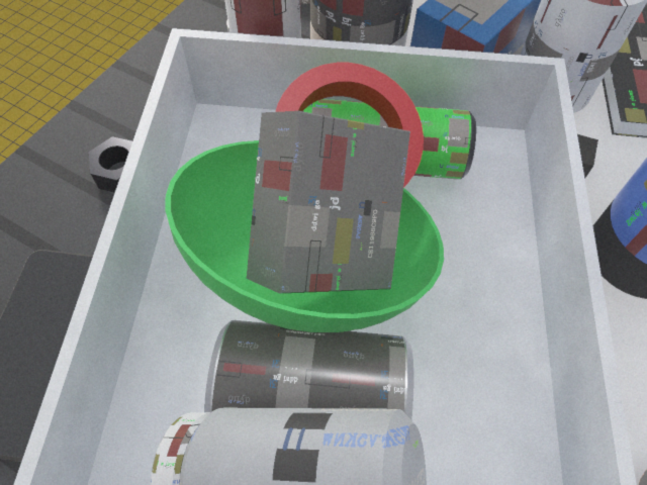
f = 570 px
Tell me the distance from the viewpoint to the box at pixel column 326, row 203. (in centimeters) roughly 31.2 cm
Compare point column 107, row 444 with point column 56, row 44: which one is closer to the camera? point column 107, row 444
Kindly provide the distance between the box at pixel column 326, row 203 and point column 331, row 135. (in centimeters) roughly 3.7 cm
Depth reading at point column 269, row 152 (centimeters)? roughly 31.7 cm
